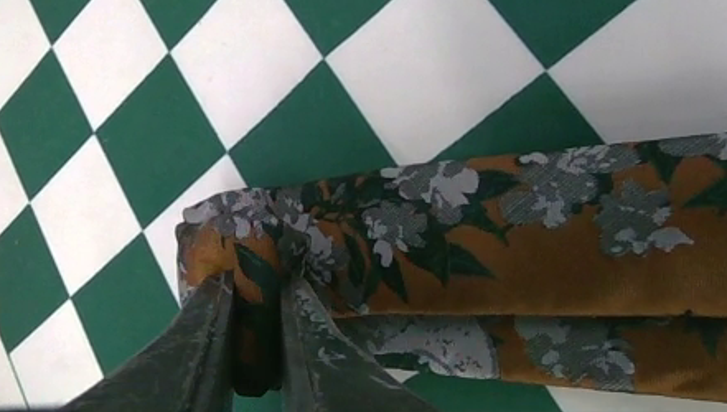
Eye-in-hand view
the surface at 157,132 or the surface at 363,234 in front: The surface at 363,234
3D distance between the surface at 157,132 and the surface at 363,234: 7.9 centimetres
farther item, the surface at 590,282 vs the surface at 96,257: The surface at 96,257
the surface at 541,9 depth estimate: 15.3 centimetres
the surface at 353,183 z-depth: 16.0 centimetres
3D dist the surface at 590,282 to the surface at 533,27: 5.5 centimetres
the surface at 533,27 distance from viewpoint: 15.4 centimetres
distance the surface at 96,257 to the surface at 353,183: 9.5 centimetres
